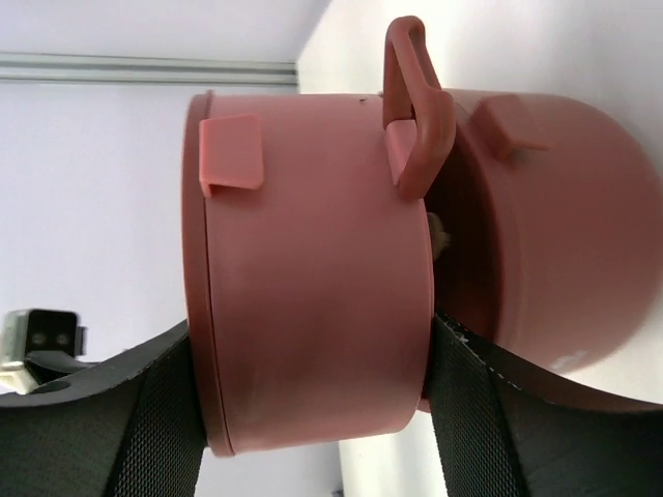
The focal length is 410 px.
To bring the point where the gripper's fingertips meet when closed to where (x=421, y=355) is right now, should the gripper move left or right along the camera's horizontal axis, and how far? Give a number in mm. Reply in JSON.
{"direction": "right", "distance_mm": 28}

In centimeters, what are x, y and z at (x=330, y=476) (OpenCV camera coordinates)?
(-0.1, 39.6, 71.0)

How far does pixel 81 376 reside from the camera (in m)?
0.08

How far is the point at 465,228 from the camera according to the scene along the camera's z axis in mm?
134

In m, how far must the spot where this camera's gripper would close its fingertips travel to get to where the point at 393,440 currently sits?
0.35

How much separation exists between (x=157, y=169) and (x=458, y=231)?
589 mm

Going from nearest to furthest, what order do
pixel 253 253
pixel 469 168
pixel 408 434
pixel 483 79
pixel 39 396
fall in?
pixel 39 396 → pixel 253 253 → pixel 469 168 → pixel 483 79 → pixel 408 434

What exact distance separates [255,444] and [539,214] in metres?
0.11

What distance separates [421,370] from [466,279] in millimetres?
40

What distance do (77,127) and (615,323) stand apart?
26.70 inches

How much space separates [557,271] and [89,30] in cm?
59.4

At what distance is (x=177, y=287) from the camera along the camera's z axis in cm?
63.0

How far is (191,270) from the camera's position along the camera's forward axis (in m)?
0.10

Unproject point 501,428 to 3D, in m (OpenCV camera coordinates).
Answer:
(0.034, 0.036, 0.081)

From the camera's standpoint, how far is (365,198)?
10.6 cm

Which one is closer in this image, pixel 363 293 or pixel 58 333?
pixel 363 293

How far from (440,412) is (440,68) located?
0.26 metres

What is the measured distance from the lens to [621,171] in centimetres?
15.0

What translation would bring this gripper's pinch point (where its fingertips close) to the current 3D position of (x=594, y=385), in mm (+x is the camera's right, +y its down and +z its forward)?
(138, 48, 56)

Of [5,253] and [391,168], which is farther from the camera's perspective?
[5,253]

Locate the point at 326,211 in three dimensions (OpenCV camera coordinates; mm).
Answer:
(-1, -10, 103)

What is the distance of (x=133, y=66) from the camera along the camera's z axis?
0.59 meters

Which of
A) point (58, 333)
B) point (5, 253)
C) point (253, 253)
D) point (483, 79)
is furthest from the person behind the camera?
point (5, 253)

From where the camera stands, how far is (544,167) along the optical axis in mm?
136

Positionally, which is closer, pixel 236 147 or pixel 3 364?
pixel 236 147

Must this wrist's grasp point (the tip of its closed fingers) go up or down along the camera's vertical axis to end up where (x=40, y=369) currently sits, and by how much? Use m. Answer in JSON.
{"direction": "down", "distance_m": 0.050}

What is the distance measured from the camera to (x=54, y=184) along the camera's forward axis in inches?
22.59
